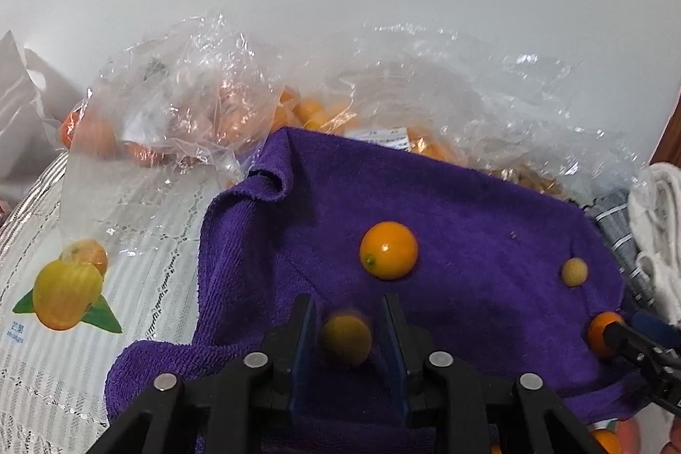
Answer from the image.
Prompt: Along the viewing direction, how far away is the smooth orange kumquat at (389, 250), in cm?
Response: 16.6 centimeters

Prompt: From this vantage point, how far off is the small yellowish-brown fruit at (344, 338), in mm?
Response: 120 millimeters

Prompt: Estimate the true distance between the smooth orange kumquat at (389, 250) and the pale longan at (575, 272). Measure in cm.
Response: 18.2 centimeters

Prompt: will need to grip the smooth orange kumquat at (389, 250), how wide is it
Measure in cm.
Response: 3.5 centimeters

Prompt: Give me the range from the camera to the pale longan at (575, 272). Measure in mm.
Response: 207 millimeters

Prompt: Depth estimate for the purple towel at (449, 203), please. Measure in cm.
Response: 25.0 centimeters

